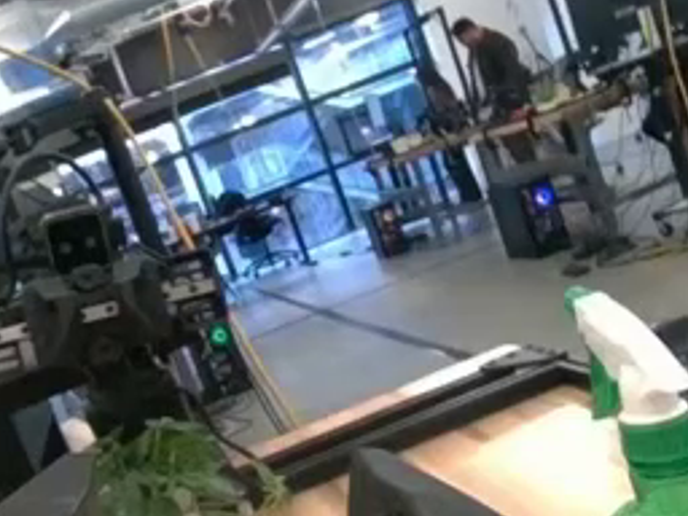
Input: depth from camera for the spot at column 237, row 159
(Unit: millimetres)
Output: about 5624 mm
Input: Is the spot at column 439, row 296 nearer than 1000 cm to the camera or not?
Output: yes
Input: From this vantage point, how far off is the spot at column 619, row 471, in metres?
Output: about 0.637 m
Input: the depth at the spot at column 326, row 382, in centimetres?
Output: about 392.5 cm
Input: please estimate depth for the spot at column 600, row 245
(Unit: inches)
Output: about 201.1 in
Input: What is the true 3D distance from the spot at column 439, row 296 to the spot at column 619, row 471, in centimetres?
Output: about 436.7 cm
